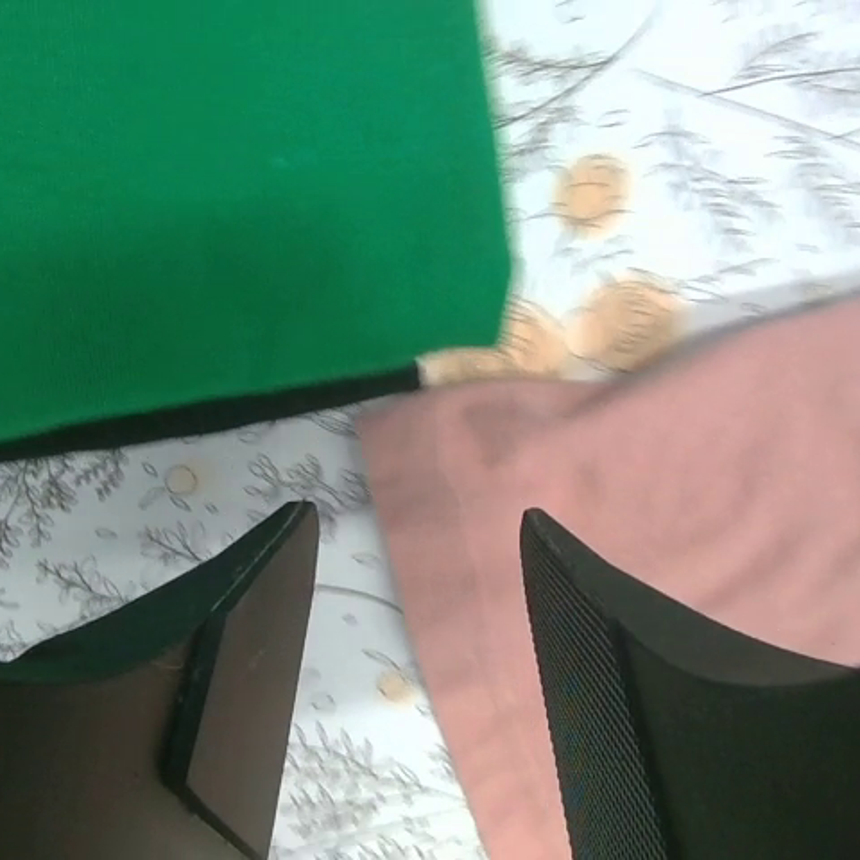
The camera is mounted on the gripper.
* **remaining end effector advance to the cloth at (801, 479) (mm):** 46
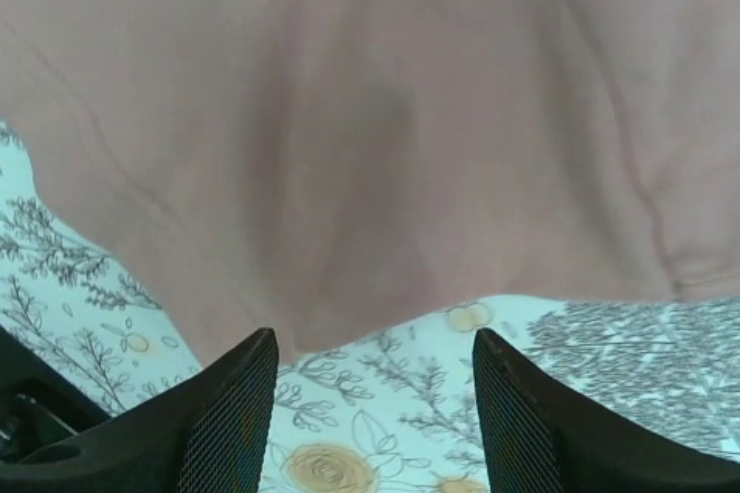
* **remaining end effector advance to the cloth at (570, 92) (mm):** 51
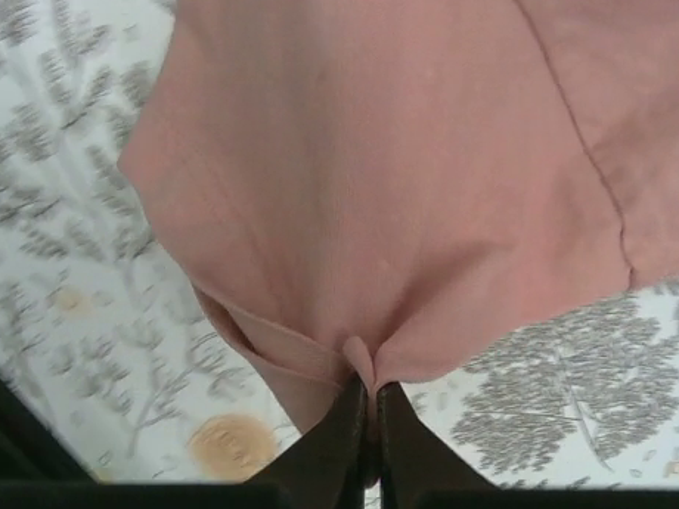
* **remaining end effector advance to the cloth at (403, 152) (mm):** 90
